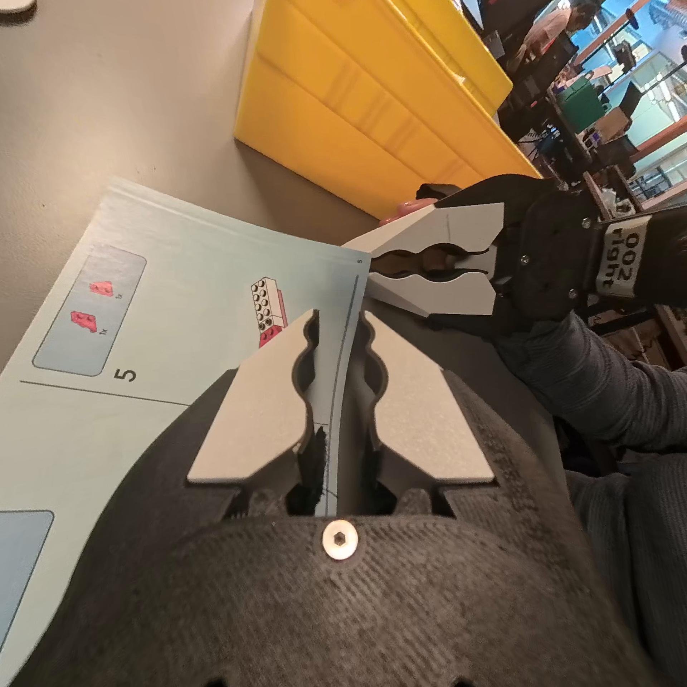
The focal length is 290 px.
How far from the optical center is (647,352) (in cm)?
217.1

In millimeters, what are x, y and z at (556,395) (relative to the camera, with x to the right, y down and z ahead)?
(221, 54, 298)

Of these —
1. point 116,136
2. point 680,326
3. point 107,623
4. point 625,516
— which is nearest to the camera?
point 107,623

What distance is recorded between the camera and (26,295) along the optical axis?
10.0 cm

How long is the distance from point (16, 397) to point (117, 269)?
0.184 feet

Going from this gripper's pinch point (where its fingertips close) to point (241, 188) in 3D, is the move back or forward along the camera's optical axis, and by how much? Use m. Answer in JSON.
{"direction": "forward", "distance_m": 0.022}

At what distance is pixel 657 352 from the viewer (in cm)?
206.7

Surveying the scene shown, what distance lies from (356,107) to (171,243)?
128 millimetres

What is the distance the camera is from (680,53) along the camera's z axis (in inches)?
164.70

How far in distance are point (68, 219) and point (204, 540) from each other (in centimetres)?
13.7

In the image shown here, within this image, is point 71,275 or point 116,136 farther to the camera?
point 116,136

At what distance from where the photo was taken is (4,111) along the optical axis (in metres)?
0.12

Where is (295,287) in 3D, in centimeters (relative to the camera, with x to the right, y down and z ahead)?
(-2.9, -3.3, 17.0)

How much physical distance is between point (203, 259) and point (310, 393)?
0.09 meters

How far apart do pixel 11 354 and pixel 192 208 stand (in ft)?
0.32

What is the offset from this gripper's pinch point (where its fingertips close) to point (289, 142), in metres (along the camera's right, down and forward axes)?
(-0.035, -0.114, 0.033)

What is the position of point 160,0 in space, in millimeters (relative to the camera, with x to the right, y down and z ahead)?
(-121, -226, 190)

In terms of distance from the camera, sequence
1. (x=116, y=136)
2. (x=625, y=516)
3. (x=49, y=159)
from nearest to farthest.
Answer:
1. (x=49, y=159)
2. (x=116, y=136)
3. (x=625, y=516)

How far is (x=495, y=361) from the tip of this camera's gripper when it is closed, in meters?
0.21

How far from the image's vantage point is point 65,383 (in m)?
0.10

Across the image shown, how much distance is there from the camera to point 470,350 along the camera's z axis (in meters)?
0.27

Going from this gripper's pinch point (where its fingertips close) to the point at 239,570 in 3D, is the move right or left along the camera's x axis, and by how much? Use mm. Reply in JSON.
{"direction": "left", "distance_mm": 17}

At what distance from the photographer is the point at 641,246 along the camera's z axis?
0.14 m

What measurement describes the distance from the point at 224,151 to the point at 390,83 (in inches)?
4.04

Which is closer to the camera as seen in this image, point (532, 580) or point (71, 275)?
point (532, 580)

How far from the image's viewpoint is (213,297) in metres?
0.14
